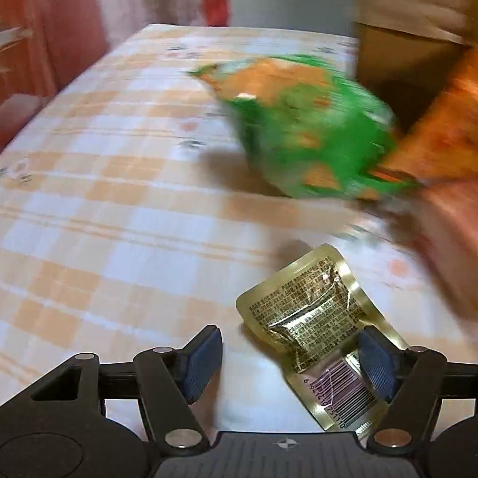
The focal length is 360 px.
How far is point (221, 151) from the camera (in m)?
0.250
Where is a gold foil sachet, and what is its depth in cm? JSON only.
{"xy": [315, 332], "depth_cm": 15.6}
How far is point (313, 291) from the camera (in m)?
0.158
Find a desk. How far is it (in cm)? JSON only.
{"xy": [72, 213], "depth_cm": 21.4}
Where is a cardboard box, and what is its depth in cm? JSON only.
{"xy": [396, 70], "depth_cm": 21.6}
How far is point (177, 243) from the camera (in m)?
0.201
